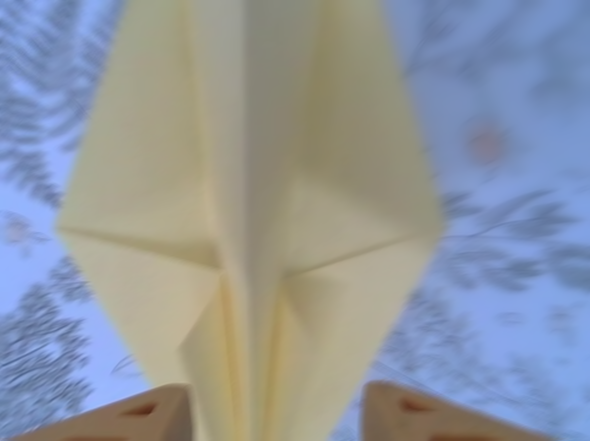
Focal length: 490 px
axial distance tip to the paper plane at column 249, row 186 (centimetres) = 7.0
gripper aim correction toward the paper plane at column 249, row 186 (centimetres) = 0.8 to the left and 1.9 up
